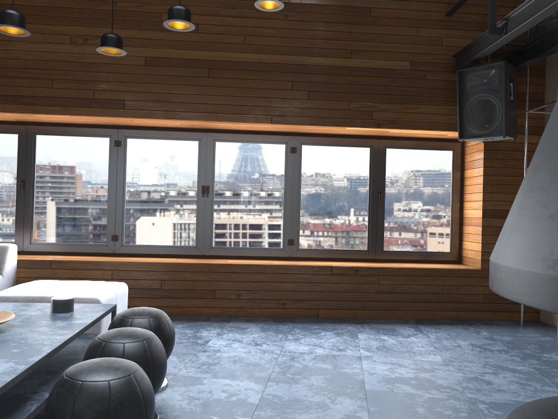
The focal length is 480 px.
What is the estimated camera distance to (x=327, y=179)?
5424 mm

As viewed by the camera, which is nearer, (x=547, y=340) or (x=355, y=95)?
(x=547, y=340)

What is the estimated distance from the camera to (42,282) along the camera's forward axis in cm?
379

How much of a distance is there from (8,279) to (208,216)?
2012 millimetres

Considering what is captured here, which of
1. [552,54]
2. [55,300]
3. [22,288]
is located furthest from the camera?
[552,54]

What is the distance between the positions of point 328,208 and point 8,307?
133 inches

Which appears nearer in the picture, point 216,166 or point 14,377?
point 14,377

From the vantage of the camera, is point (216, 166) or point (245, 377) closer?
point (245, 377)

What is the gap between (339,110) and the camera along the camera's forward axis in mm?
4960

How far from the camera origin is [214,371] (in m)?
3.18

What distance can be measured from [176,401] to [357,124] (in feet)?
10.8

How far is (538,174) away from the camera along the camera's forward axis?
1.28 m

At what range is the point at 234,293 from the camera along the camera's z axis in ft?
16.0

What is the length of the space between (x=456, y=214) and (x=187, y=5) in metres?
3.68

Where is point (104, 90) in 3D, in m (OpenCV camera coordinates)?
(-1.74, -1.17, 4.80)

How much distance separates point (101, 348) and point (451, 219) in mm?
4335

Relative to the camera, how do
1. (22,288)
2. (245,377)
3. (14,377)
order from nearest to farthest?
1. (14,377)
2. (245,377)
3. (22,288)

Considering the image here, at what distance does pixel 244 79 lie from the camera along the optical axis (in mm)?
4903

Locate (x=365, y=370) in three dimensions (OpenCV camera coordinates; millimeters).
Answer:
(594, 1103, 3301)

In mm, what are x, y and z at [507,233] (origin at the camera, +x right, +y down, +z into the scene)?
(635, 69, 1346)

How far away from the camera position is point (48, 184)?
521cm

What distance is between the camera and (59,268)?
4755 millimetres

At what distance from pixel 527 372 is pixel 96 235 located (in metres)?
4.24
